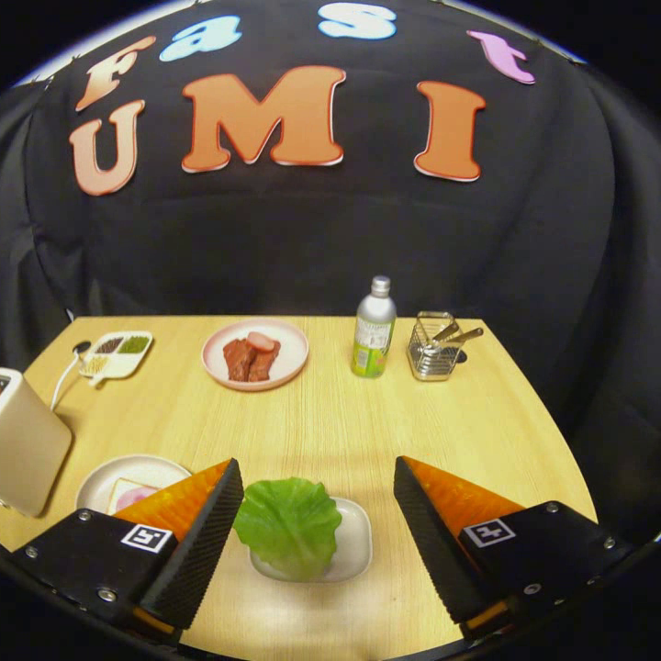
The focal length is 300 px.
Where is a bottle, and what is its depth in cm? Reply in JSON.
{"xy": [376, 308], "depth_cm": 44.4}
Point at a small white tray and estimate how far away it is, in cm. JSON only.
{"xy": [119, 365], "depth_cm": 51.6}
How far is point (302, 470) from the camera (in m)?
0.366
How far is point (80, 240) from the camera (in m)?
0.718
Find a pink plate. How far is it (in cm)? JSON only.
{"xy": [278, 329], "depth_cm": 64.7}
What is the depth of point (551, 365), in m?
0.702
